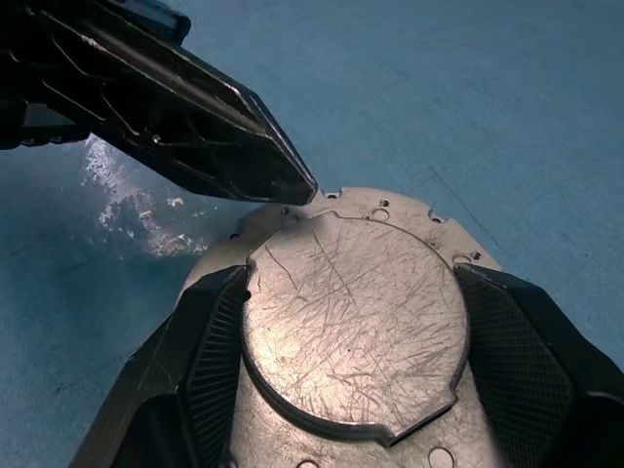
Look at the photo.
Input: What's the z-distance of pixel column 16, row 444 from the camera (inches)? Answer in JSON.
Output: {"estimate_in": 4.4}
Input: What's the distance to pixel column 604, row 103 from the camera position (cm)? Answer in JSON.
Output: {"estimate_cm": 23.5}
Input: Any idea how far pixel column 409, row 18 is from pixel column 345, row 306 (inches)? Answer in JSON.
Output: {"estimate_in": 11.5}
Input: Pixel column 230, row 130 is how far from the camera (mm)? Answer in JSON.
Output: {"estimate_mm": 90}
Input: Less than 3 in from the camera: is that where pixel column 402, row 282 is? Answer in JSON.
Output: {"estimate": false}
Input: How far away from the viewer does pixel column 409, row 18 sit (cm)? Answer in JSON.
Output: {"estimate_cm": 30.4}
